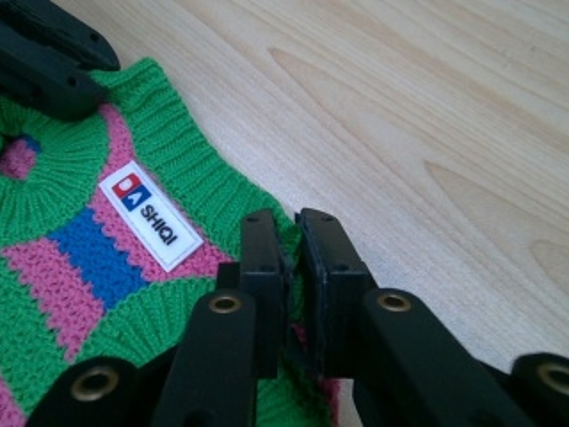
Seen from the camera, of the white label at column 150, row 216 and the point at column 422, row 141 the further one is the point at column 422, row 141.
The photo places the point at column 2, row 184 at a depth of 11 cm.
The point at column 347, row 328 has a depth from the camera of 8 cm.
